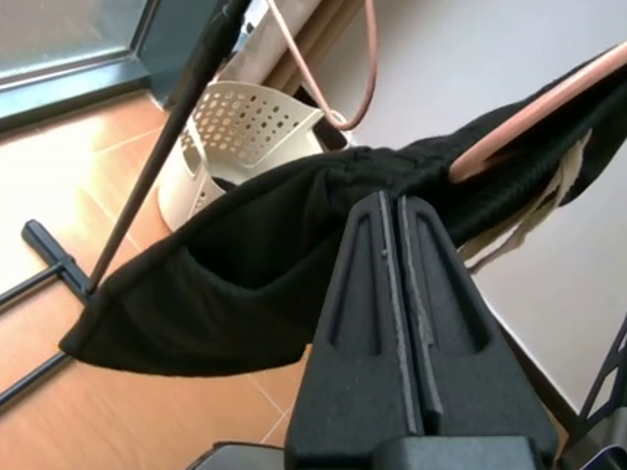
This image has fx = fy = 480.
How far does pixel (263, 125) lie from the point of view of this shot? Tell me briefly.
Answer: The distance between the lens and pixel (263, 125) is 133.3 centimeters.
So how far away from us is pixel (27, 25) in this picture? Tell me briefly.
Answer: The distance between the lens and pixel (27, 25) is 111.6 centimeters.
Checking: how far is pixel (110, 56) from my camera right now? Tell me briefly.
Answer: The photo places pixel (110, 56) at a depth of 138.2 centimeters.
